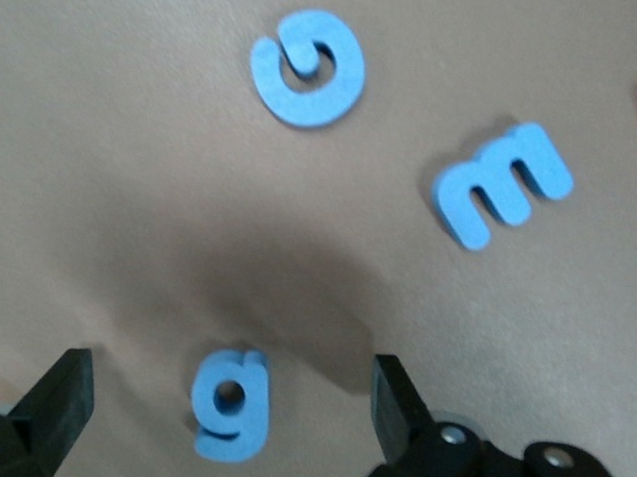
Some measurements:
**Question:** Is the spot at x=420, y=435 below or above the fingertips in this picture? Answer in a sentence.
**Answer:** The spot at x=420, y=435 appears below the fingertips in the picture.

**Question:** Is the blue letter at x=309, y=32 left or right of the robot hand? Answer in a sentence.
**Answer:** To grasp the blue letter at x=309, y=32, the jaws have to slide right.

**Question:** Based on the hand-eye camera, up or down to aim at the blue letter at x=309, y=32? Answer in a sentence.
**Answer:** In my own camera frame, to point at the blue letter at x=309, y=32 I have to go up.

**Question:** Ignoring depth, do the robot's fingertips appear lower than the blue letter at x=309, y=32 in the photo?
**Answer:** Yes.

